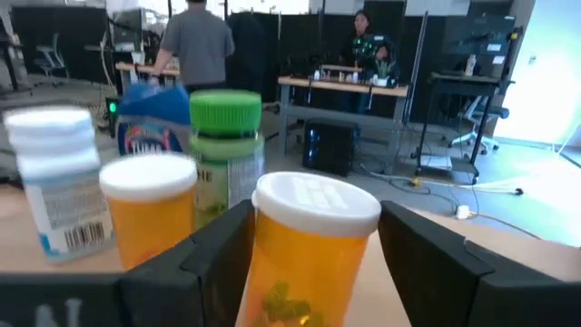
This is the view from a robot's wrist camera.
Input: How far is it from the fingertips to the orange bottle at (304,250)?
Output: 0.021 m.
